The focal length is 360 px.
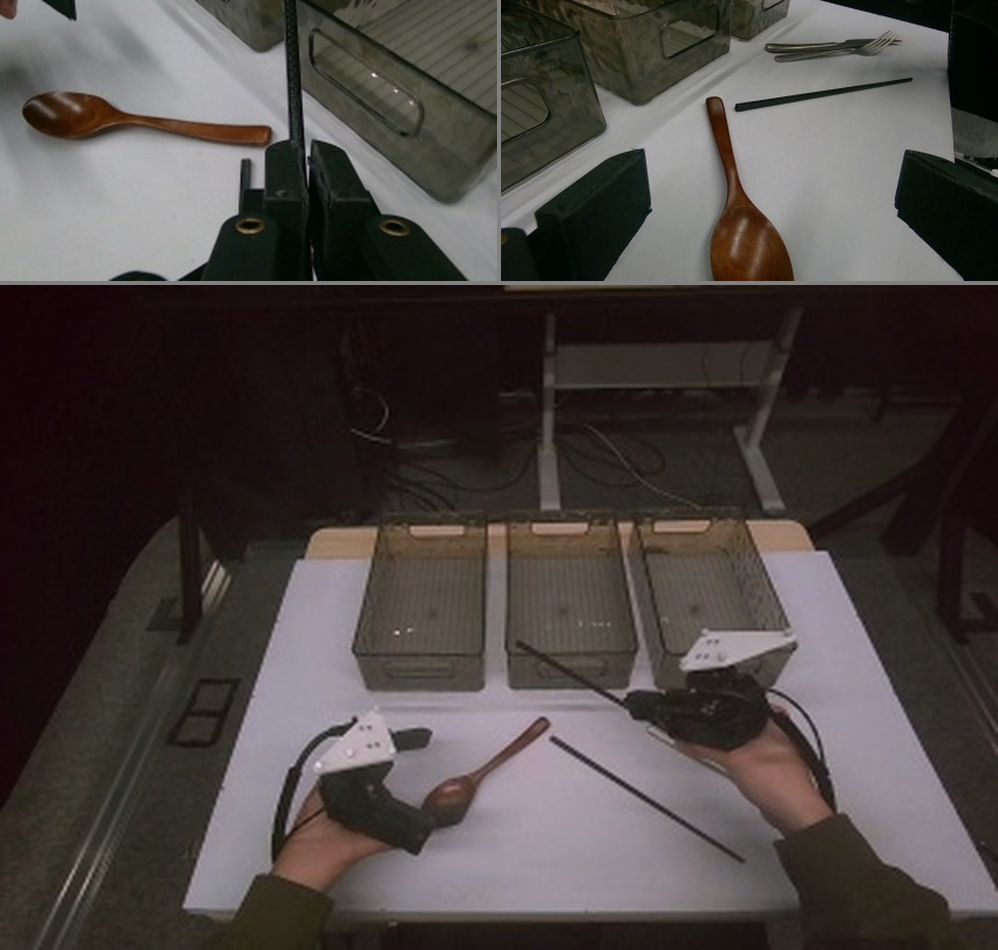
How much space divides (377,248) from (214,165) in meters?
0.180

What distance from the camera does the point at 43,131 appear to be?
10.13 inches

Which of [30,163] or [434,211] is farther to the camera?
[30,163]

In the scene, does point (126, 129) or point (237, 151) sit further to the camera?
point (126, 129)

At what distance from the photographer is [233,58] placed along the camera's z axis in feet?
0.974

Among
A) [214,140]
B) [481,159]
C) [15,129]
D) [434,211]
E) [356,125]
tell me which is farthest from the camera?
[15,129]

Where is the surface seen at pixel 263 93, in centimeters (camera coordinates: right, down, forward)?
(1.2, -3.5, 26.7)

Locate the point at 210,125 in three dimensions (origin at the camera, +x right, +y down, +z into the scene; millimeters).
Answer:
(-26, -11, 246)

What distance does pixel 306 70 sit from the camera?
0.795 feet

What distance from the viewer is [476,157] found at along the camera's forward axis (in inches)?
6.15

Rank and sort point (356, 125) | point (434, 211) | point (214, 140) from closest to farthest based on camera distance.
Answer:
1. point (434, 211)
2. point (356, 125)
3. point (214, 140)

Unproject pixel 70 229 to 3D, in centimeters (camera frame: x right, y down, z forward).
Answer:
(-10.9, 5.5, 22.4)

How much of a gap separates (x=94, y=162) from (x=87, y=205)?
33 mm

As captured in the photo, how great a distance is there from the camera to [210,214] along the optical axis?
215mm

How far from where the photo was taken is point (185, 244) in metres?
0.206

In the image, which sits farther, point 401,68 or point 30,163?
point 30,163

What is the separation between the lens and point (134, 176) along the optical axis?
24.0cm

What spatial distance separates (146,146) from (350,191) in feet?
0.670

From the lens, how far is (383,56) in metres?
0.168

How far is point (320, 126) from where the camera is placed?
241 millimetres

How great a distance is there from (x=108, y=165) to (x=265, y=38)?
6.00 inches

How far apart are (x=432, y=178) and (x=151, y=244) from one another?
0.163 m

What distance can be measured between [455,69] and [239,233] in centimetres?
25.4
